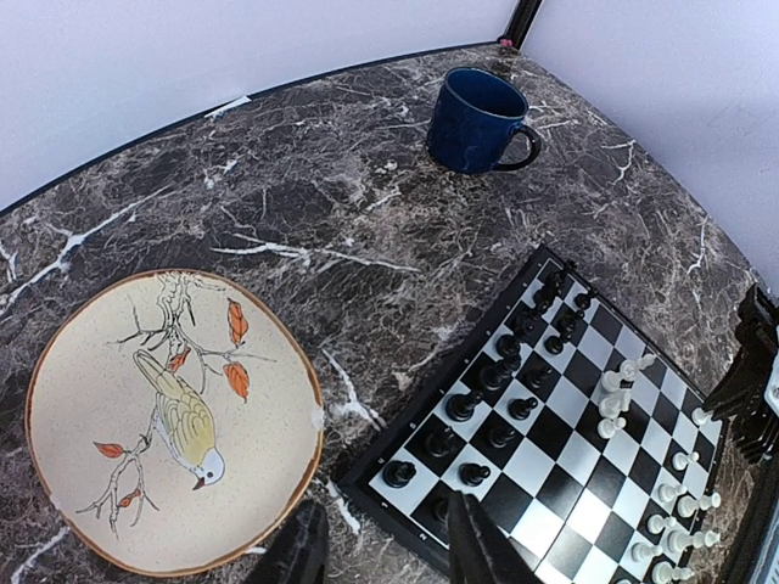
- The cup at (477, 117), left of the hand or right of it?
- right
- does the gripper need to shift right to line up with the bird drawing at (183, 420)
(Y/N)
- N
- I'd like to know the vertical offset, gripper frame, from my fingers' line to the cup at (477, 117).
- 9.1 centimetres up
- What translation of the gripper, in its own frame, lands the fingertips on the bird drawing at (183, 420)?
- 12.9 centimetres left; 8.4 centimetres down; 12.3 centimetres forward
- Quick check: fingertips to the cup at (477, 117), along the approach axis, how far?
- 32.9 centimetres
